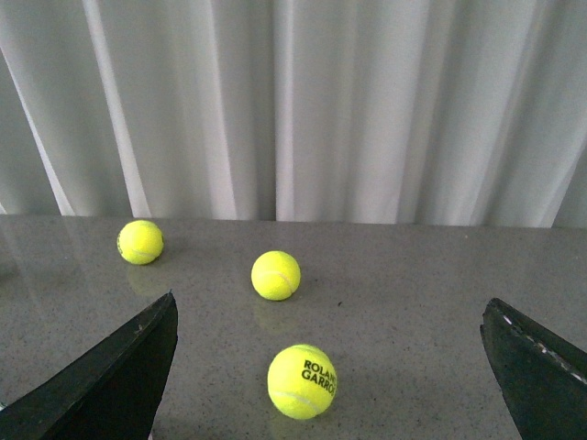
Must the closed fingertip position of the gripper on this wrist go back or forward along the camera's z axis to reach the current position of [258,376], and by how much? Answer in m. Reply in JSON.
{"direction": "forward", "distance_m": 0.302}

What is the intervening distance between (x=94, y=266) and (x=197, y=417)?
335mm

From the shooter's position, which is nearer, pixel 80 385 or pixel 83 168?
pixel 80 385

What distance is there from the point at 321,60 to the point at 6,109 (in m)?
0.549

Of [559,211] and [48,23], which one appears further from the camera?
[559,211]

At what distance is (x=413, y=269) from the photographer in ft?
1.903

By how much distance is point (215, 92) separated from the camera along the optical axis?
57.7cm

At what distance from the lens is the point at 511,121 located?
619mm

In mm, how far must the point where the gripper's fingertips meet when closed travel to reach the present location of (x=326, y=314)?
401

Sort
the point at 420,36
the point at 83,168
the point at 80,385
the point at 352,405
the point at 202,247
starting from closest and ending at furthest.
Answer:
the point at 80,385, the point at 352,405, the point at 420,36, the point at 202,247, the point at 83,168

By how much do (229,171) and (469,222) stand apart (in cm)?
46.8

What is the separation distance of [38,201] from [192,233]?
347 mm

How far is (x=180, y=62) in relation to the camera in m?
0.600

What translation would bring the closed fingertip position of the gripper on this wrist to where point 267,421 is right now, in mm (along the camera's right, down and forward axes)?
(-34, 170, 255)

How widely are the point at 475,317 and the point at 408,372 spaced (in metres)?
0.145

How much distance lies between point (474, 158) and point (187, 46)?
1.699 feet

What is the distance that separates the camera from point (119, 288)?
20.89 inches

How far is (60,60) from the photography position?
58.7 cm

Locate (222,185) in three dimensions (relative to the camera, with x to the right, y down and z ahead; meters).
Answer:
(-0.133, -0.072, 0.679)

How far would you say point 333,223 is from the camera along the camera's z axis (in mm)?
711

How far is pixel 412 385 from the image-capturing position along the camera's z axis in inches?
15.52

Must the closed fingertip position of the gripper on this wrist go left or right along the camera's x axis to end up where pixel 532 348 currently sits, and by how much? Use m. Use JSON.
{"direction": "right", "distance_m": 0.045}

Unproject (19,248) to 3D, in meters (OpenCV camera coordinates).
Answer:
(-0.469, 0.042, 0.619)

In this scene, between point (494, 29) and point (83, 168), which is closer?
point (494, 29)

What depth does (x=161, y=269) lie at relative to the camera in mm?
569

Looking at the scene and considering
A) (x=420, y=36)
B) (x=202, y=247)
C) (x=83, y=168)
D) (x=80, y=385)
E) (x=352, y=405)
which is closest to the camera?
(x=80, y=385)

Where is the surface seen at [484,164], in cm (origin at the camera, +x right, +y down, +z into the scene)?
(33.2, -10.5, 63.2)
